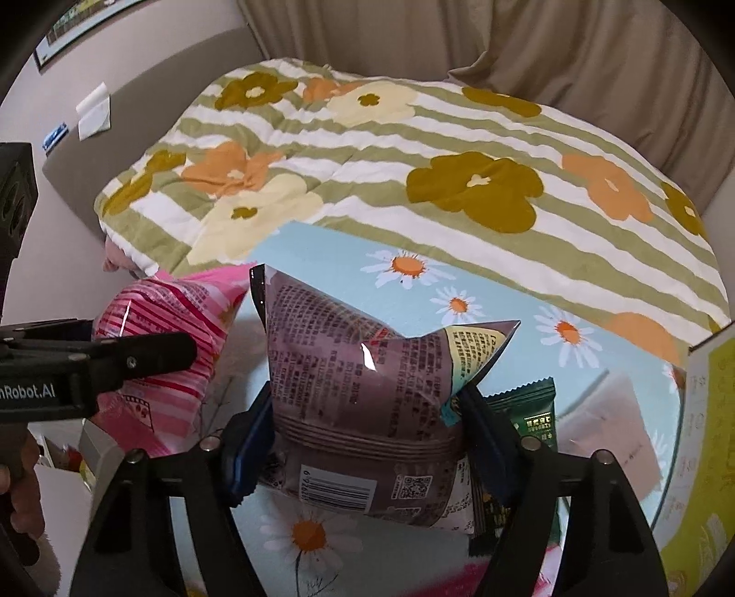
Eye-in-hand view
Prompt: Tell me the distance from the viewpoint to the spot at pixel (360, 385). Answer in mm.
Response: approximately 93 millimeters

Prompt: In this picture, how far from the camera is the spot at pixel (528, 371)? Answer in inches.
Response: approximately 5.8 inches

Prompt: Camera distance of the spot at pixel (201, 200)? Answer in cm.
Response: approximately 50.5 centimeters

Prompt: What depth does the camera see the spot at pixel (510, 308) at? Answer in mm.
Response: approximately 170 millimeters

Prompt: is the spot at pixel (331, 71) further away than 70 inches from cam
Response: no

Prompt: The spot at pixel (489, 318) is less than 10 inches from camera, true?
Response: yes

